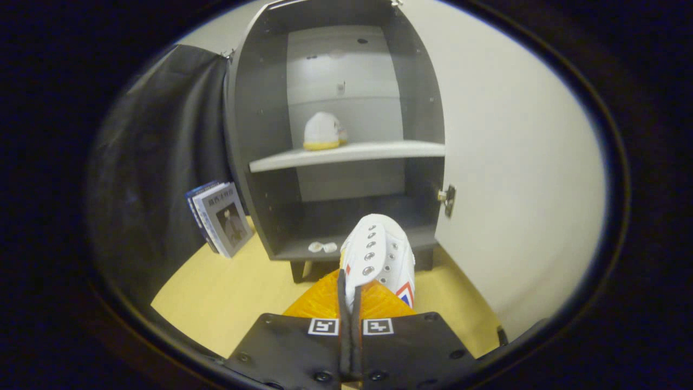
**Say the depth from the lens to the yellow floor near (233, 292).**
Around 33cm.

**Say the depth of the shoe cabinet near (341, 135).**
Around 31cm.

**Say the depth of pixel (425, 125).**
Around 33cm.

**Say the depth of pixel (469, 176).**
Around 21cm.

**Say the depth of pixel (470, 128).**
Around 19cm.

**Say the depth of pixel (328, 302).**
Around 10cm.

